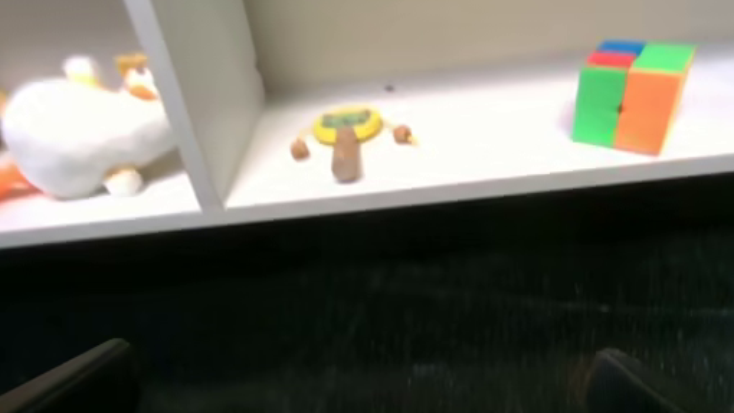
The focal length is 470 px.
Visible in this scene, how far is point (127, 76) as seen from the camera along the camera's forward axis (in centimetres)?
28.9

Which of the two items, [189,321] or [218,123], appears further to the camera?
[189,321]

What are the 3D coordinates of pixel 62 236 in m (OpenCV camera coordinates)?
(-0.184, 0.018, 0.282)

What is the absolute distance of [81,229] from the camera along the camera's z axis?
0.921 ft

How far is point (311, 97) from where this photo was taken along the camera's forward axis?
1.337 feet

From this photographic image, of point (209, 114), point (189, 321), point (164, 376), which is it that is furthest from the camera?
point (189, 321)

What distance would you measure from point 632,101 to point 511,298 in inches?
5.52

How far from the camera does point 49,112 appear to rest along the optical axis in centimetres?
27.8

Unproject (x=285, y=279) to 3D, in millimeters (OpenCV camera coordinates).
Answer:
(-61, 55, 355)

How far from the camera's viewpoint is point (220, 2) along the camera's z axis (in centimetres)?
31.8

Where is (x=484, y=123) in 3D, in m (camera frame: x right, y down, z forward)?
(0.082, -0.059, 0.331)

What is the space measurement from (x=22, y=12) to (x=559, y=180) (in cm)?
41.5

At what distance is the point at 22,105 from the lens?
283 mm

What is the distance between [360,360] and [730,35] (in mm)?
415

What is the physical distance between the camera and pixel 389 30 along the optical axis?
0.40m

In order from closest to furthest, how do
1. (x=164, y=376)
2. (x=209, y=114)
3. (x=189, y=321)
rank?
1. (x=209, y=114)
2. (x=164, y=376)
3. (x=189, y=321)

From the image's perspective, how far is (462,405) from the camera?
0.26m

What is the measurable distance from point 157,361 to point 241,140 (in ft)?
0.52

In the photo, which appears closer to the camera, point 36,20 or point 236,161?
point 236,161

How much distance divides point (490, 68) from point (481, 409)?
0.932 ft

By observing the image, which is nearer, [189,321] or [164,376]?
[164,376]

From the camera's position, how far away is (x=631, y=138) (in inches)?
10.91

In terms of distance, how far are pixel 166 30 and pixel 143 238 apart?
0.831ft
